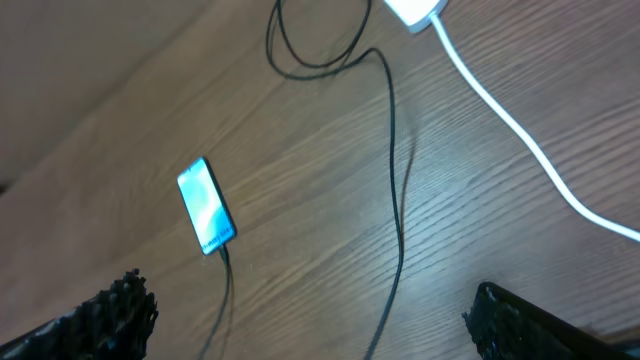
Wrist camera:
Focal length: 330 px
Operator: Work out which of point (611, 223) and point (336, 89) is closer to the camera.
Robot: point (611, 223)
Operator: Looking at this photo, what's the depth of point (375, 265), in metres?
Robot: 0.422
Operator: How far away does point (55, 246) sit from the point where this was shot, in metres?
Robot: 0.749
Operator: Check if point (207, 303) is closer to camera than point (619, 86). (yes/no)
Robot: No.
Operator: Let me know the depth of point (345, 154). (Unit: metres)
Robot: 0.464
